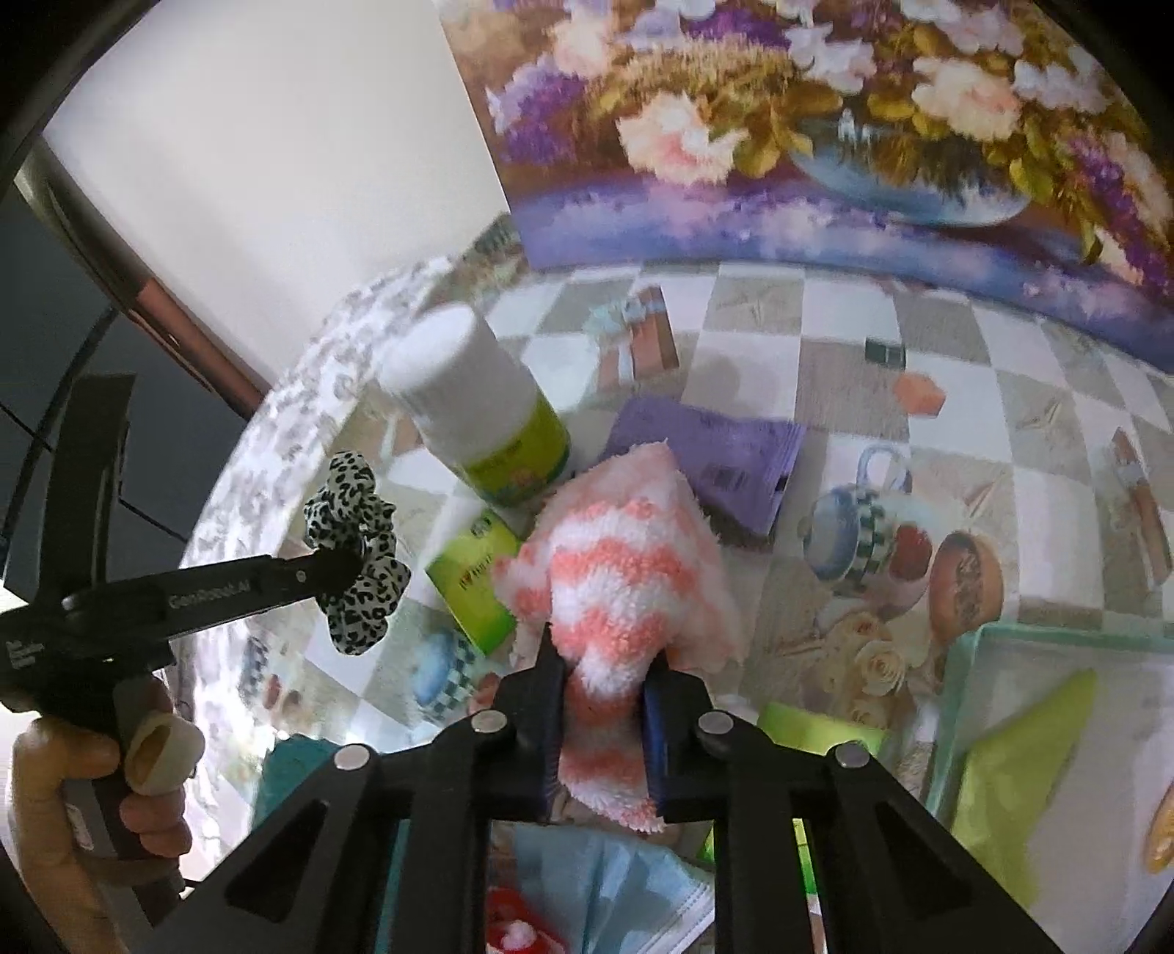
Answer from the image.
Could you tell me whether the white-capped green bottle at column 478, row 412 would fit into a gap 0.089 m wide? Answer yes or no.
yes
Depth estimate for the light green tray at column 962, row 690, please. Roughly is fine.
about 11 cm
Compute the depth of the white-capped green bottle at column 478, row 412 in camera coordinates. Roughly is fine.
about 17 cm
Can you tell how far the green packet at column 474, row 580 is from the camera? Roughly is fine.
about 20 cm
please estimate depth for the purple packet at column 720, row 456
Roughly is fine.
about 19 cm
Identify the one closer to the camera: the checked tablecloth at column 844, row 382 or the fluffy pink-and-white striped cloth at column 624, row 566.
the fluffy pink-and-white striped cloth
